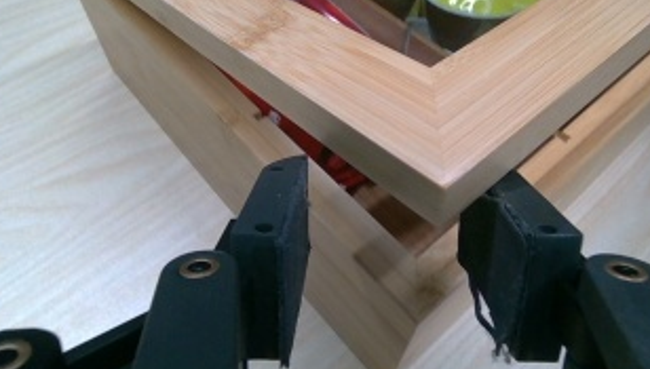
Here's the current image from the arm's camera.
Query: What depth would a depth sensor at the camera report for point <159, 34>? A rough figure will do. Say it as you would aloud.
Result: Seven inches
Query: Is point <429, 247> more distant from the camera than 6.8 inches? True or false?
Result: False
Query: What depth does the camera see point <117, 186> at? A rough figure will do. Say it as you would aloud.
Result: Nine inches
